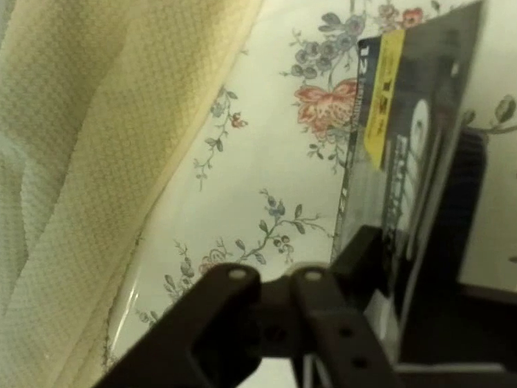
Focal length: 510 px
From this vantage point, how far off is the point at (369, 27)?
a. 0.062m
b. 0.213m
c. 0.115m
b
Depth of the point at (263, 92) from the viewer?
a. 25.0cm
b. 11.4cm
a
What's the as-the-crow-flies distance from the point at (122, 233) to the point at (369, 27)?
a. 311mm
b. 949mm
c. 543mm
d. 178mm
d
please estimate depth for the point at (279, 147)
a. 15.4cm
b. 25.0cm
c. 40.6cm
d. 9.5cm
b
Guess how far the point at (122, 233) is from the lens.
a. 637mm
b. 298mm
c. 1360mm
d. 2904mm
b
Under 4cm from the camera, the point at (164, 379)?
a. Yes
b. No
b
